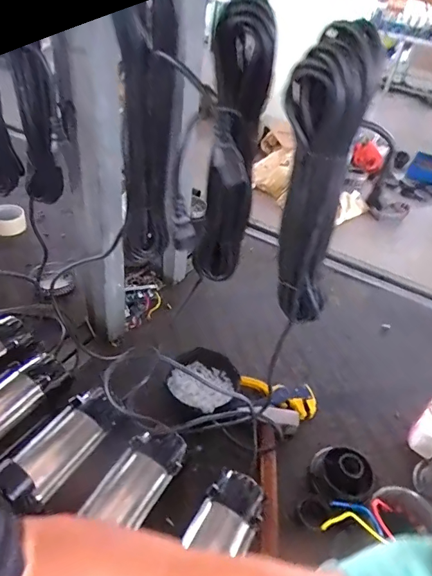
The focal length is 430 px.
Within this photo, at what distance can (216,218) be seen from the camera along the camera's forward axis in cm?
52.9

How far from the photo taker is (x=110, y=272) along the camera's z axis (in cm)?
74.0

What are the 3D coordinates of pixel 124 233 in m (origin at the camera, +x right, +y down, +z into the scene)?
(-0.136, -0.082, 0.633)

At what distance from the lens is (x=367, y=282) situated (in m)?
1.11

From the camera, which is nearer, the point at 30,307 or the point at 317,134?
the point at 317,134

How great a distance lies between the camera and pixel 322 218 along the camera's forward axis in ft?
1.46

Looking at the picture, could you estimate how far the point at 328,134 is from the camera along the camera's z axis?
392 mm

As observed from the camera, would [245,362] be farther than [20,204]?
No

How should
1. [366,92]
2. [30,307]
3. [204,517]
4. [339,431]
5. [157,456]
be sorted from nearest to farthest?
[366,92] → [204,517] → [157,456] → [339,431] → [30,307]

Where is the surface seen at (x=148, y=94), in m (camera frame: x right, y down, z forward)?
(-0.072, -0.208, 0.457)

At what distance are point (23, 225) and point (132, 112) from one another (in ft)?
2.63

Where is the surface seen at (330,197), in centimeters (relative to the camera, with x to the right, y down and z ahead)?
(11.4, -9.1, 42.6)

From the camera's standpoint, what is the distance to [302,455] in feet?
2.51

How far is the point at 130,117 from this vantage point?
1.635 feet

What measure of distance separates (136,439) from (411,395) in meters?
0.69

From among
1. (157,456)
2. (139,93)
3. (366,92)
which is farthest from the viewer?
(157,456)

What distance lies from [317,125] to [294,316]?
0.824 ft

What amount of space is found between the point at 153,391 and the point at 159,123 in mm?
487

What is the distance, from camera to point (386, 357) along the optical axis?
3.425ft

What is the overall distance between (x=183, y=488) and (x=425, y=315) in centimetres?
70.9

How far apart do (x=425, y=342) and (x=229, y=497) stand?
0.67m

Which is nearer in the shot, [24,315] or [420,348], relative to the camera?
[24,315]

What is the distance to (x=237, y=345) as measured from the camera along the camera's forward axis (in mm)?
919
